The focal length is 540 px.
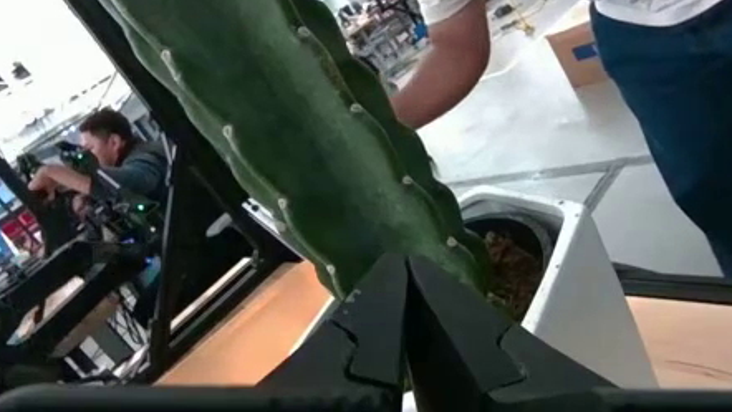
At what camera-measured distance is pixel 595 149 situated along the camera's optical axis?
272.0 centimetres

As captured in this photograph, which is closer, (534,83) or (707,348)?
(707,348)

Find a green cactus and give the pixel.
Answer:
(277, 83)

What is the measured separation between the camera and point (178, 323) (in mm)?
816

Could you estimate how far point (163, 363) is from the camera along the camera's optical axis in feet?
2.48

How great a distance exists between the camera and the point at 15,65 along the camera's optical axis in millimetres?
3707

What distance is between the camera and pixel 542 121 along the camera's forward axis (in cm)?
338.6

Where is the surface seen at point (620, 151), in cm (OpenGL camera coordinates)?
(123.2, 26.6, -258.6)

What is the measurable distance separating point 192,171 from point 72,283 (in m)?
0.23

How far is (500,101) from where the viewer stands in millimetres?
4126

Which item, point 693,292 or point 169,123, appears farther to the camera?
point 169,123

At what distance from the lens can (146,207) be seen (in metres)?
0.87

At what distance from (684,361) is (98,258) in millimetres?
731

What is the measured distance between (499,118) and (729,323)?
3742mm

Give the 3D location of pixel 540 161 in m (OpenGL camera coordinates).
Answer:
(0.966, 0.249, -2.960)

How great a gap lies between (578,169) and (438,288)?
280.5cm

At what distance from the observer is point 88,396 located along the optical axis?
3.5 cm

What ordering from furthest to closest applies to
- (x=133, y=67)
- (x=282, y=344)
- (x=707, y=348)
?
(x=133, y=67) → (x=282, y=344) → (x=707, y=348)
